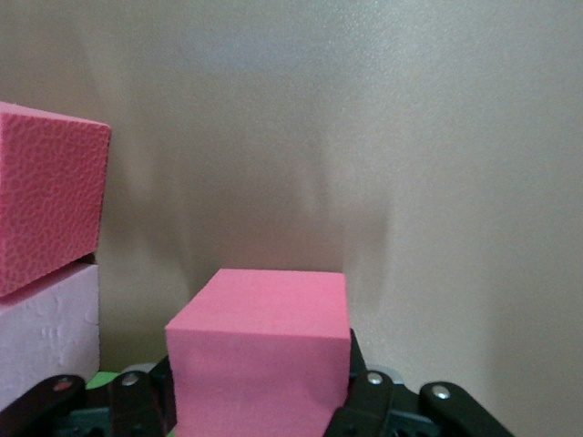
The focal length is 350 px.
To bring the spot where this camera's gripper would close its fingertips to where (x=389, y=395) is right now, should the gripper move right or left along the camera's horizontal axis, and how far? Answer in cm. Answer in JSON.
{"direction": "right", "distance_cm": 4.0}

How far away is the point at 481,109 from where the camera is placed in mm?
151

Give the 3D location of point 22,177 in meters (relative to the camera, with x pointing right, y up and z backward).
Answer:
(-0.089, 0.015, -0.115)

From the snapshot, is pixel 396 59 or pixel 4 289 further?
pixel 396 59

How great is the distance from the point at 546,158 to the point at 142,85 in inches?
7.09

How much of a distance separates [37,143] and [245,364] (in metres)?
0.101

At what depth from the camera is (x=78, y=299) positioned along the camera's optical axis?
6.26 inches

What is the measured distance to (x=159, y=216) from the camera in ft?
0.542

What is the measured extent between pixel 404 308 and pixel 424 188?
58mm

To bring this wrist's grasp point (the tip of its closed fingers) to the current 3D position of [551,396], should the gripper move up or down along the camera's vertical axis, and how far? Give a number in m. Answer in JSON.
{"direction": "down", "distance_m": 0.025}

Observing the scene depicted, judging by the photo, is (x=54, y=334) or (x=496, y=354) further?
(x=496, y=354)

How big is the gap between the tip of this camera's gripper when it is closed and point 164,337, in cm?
5.7

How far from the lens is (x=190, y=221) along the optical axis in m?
0.165

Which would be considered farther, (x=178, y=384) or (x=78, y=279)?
(x=78, y=279)

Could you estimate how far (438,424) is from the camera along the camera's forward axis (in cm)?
9.5

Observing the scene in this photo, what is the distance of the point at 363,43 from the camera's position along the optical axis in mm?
148

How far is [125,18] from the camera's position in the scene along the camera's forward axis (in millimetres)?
149

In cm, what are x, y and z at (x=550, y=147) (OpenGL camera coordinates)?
(11.2, 3.2, -15.2)

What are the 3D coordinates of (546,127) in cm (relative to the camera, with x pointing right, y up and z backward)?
(10.9, 4.1, -15.1)

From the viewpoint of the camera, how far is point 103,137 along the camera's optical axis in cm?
15.4

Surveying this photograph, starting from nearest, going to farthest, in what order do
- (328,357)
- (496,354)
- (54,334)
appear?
(328,357) → (54,334) → (496,354)

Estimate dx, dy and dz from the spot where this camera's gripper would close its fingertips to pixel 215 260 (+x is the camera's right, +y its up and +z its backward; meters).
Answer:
(-0.027, 0.044, -0.004)

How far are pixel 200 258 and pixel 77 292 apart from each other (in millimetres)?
56

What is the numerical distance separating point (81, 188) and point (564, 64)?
0.208m

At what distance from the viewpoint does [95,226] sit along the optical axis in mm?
163

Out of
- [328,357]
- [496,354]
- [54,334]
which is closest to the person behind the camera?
[328,357]
